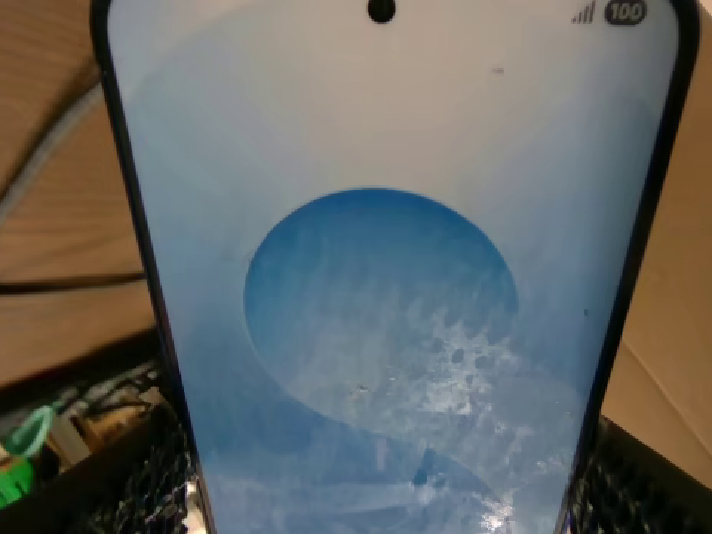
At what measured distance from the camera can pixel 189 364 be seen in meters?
0.087

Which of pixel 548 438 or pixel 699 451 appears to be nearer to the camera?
pixel 548 438

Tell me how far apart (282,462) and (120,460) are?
0.030 m

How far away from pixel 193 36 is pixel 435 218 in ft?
0.135

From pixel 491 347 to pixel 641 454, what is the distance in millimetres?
28

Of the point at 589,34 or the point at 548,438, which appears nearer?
the point at 589,34

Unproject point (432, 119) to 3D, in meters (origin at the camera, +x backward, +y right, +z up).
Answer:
(-0.066, 0.011, 0.020)

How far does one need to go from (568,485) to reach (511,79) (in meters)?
0.072

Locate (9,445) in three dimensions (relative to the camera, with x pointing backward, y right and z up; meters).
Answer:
(-0.387, -0.266, -0.138)

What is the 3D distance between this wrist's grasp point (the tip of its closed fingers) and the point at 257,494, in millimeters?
28

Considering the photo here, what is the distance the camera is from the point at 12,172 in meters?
0.176

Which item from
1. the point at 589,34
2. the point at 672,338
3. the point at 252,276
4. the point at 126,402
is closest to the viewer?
the point at 589,34

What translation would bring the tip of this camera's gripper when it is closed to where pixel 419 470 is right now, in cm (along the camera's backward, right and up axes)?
(0.5, 0.6, -0.5)

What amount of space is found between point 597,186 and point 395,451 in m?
0.058

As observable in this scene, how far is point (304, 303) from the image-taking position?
8.0cm

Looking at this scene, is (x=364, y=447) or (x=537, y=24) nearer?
(x=537, y=24)

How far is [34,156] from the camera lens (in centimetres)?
17.4

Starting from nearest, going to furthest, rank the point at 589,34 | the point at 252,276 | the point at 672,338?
the point at 589,34, the point at 252,276, the point at 672,338

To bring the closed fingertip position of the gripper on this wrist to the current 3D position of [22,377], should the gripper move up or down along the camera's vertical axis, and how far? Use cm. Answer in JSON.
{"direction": "down", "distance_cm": 4.8}

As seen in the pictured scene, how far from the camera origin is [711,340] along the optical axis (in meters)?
0.772

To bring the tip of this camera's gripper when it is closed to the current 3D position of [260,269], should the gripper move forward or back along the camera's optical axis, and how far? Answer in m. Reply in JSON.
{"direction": "back", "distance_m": 0.017}

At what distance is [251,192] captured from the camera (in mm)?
73

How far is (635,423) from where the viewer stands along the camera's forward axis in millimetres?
843

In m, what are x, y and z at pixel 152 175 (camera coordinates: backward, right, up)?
(-0.074, -0.030, 0.014)

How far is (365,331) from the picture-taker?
8.1 centimetres

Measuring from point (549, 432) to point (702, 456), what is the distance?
97.1 cm

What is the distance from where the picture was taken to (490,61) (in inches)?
2.43
